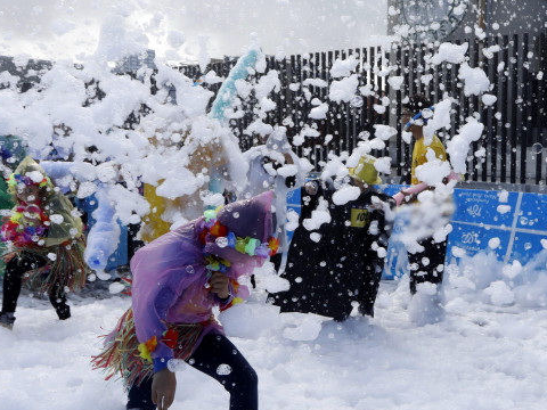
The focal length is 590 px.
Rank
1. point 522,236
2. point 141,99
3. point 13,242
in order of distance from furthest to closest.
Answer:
point 141,99
point 522,236
point 13,242

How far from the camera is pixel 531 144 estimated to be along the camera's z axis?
28.4ft

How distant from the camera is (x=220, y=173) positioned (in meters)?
5.06

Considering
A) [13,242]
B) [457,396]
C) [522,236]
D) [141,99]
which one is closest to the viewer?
[457,396]

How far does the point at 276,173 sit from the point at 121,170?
151cm

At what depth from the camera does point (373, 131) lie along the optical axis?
9845 millimetres

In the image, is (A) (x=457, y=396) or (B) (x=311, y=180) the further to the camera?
(B) (x=311, y=180)

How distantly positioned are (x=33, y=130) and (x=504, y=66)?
21.0 feet

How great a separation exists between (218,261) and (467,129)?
5.17 metres

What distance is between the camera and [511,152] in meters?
8.43

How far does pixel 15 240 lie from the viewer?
4.75 m

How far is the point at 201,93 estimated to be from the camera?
17.7 ft

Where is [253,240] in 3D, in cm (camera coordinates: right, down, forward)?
(-8, 15, 240)

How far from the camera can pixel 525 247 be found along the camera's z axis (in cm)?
596

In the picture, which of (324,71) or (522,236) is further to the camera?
(324,71)

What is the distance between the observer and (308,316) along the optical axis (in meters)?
5.33

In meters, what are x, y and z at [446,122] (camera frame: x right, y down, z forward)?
(1.85, -0.89, 6.15)

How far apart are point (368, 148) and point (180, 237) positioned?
7063 millimetres

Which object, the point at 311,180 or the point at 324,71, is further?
the point at 324,71

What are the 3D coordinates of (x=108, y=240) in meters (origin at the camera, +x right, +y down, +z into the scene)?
(-1.22, 0.27, 4.48)

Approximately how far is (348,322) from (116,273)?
11.4 ft

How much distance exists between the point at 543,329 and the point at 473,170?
4553 mm

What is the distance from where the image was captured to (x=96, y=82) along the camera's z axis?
7.43 metres
